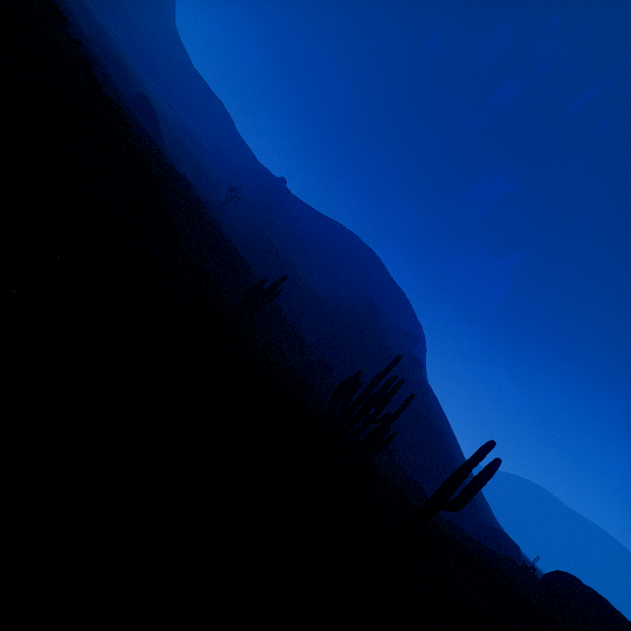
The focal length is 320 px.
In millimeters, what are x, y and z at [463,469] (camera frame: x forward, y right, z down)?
(8992, 4229, 4398)

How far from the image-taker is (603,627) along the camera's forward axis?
13.6m

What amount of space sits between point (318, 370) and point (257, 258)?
28030 millimetres

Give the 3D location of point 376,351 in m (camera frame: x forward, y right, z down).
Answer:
(55.94, 10.75, 6.38)

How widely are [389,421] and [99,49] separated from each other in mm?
61584

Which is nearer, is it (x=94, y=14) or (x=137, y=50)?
(x=94, y=14)

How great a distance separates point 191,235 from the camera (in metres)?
22.6

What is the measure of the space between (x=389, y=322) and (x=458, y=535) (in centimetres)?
5797

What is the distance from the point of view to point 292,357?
2900 centimetres

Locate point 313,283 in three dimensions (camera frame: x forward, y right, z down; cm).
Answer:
(6675, -52, -678)

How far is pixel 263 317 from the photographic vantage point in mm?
28375

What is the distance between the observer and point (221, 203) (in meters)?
57.2

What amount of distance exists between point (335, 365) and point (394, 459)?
19.8 meters

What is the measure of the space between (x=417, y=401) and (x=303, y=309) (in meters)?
25.7

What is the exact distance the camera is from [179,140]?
210 feet

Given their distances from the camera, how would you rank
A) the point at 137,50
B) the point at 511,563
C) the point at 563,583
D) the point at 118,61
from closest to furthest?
the point at 563,583 < the point at 511,563 < the point at 118,61 < the point at 137,50

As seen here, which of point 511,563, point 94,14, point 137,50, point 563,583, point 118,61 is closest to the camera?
point 563,583

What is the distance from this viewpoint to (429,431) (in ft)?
156

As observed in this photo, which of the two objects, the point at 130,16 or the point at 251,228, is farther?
the point at 130,16

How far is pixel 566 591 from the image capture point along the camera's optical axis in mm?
15000

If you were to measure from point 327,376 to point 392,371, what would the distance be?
24.1 m

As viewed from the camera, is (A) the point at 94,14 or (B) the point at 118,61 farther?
(A) the point at 94,14

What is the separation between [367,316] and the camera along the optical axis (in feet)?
208
